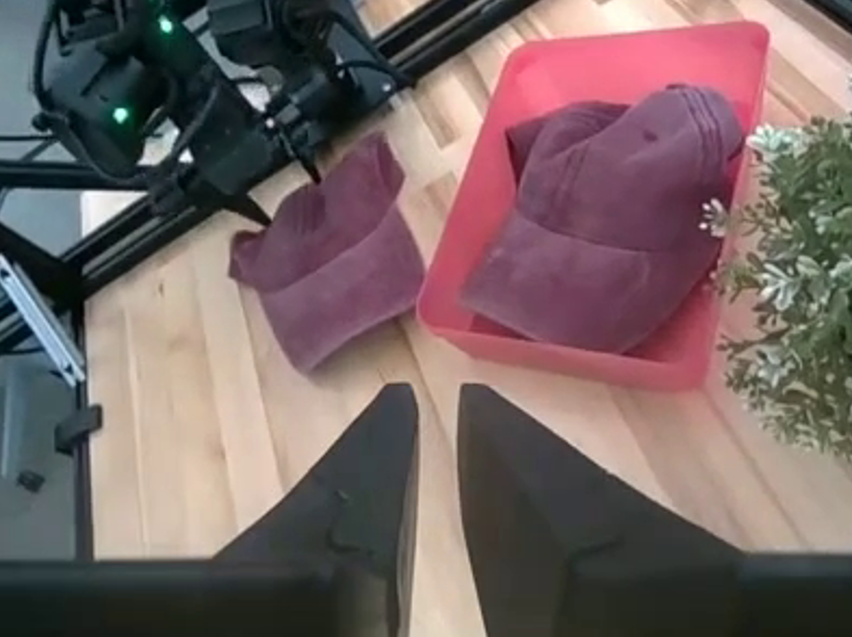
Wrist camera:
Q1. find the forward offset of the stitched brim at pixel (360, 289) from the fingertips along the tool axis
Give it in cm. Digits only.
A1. 42.5

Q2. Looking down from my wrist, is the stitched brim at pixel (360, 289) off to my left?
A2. Yes.

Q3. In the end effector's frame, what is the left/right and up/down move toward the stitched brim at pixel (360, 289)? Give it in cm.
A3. 1.8 to the left, 13.4 down

